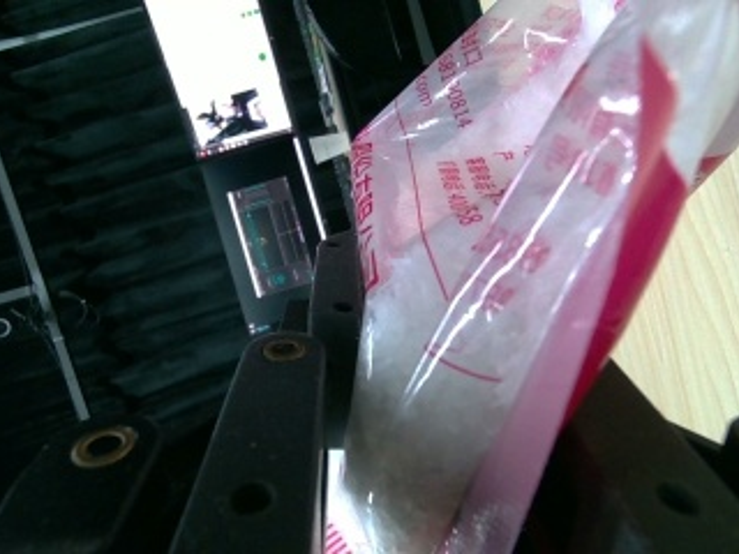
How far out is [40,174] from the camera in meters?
2.584

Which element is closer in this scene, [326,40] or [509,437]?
[509,437]

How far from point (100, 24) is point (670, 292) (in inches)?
118.78

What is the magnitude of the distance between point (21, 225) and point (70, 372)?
2.684 ft

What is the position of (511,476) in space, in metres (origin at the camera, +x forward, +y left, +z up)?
(0.063, -0.018, -0.025)

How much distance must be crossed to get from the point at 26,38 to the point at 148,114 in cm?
72.4

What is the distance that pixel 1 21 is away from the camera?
2.520 meters

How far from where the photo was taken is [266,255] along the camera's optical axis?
6.688ft

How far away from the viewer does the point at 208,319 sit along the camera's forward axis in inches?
106.20

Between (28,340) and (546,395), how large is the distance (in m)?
3.156

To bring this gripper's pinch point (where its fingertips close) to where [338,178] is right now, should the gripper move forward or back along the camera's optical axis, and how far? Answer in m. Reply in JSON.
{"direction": "forward", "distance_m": 1.766}

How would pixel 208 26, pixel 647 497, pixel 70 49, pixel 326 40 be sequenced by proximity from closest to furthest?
pixel 647 497 < pixel 326 40 < pixel 208 26 < pixel 70 49

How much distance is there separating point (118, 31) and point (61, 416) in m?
2.062

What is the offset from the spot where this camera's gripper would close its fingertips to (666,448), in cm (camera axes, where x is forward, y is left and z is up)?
(-5.4, -2.7, -1.3)

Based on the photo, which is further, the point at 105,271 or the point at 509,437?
the point at 105,271

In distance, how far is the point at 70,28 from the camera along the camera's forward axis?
8.339 ft

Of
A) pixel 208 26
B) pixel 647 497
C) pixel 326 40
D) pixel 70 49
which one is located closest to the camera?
pixel 647 497

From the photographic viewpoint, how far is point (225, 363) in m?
2.726

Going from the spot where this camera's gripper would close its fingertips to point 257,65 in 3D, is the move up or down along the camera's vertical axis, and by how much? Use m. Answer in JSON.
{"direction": "up", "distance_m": 0.781}

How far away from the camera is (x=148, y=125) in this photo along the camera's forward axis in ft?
8.472

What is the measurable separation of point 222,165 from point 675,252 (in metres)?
1.844

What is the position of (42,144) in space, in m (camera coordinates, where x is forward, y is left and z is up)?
(2.575, 1.703, 0.693)

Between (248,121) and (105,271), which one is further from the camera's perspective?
(105,271)

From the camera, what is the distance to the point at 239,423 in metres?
0.062

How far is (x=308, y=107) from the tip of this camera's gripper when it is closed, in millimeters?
1870

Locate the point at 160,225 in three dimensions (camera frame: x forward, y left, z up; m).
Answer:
(2.636, 1.106, 0.275)

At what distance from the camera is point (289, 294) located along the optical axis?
207.9cm
